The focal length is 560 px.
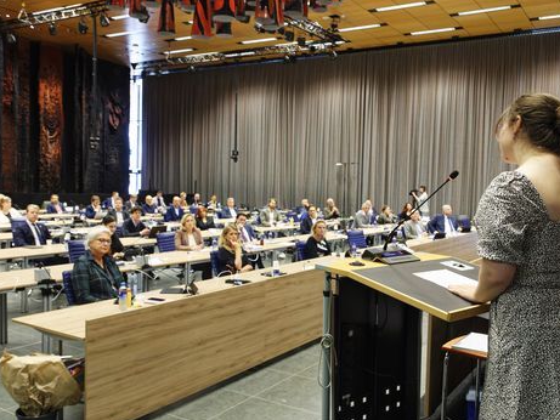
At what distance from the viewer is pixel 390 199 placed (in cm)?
1739

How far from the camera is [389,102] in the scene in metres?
17.4

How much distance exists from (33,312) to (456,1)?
10420mm

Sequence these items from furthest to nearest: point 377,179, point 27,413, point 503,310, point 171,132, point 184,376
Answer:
point 171,132 → point 377,179 → point 184,376 → point 27,413 → point 503,310

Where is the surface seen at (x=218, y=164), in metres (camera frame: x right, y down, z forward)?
(-2.33, -1.72, 21.20)

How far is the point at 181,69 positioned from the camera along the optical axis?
22.0m

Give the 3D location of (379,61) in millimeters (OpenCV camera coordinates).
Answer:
(3132, -4667, 17499)

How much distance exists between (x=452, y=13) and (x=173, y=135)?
12530mm

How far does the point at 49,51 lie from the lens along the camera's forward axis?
18.5 m

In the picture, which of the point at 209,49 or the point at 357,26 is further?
the point at 209,49

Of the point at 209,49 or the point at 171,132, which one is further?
the point at 171,132

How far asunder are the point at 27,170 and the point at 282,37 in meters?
9.10

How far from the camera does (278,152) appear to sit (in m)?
19.7

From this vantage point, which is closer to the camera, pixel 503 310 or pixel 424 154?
pixel 503 310

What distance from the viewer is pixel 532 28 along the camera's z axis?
1465 centimetres

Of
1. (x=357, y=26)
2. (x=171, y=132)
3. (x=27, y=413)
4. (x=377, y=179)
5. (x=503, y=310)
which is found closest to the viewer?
(x=503, y=310)

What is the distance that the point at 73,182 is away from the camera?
1940cm

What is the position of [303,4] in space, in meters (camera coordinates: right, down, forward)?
(0.26, -2.28, 6.23)

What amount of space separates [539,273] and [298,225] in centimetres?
1067

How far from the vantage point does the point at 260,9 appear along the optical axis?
252 inches

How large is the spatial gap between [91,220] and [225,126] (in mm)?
9899

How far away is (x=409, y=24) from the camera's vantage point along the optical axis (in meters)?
14.3

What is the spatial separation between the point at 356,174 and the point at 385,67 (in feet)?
11.3
